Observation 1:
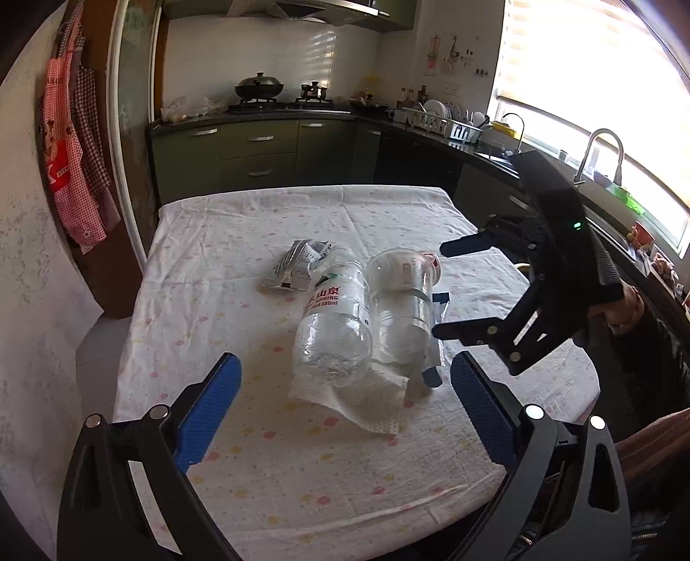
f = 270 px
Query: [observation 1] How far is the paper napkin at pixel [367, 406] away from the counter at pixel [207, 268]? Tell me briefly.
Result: Roughly 25.6 cm.
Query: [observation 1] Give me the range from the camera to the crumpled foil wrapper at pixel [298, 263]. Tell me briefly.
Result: Approximately 29.8 cm.
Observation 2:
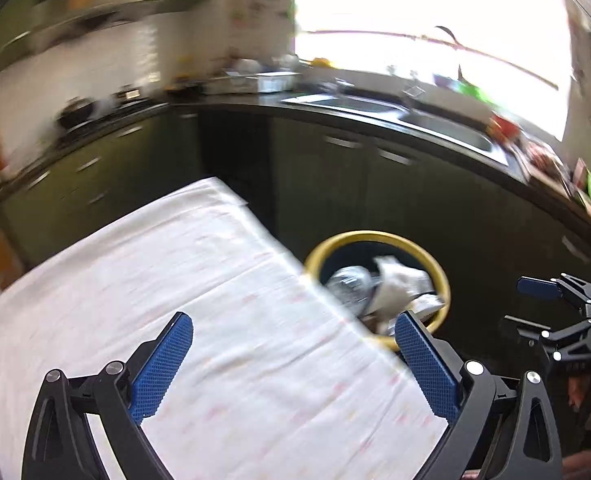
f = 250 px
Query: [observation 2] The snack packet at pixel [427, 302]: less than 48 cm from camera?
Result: yes
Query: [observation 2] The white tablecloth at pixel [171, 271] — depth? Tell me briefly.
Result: The white tablecloth at pixel [171, 271] sits about 31.4 cm away.
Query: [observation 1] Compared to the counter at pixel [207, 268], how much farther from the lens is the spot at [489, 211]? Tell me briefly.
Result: The gap is 60.3 cm.
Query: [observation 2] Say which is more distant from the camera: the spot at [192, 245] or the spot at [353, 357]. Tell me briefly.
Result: The spot at [192, 245] is farther.
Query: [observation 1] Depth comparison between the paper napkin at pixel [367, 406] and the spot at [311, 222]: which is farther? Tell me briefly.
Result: The spot at [311, 222] is further away.
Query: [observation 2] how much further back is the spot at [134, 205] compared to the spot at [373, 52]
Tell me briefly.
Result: Estimated 38.1 cm.
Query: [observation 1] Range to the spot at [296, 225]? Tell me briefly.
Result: That's 41.7 cm.
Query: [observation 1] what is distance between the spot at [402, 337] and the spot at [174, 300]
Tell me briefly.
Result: The distance is about 25.2 cm.
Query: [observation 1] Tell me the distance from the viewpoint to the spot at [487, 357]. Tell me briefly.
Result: Maybe 25.9 cm.
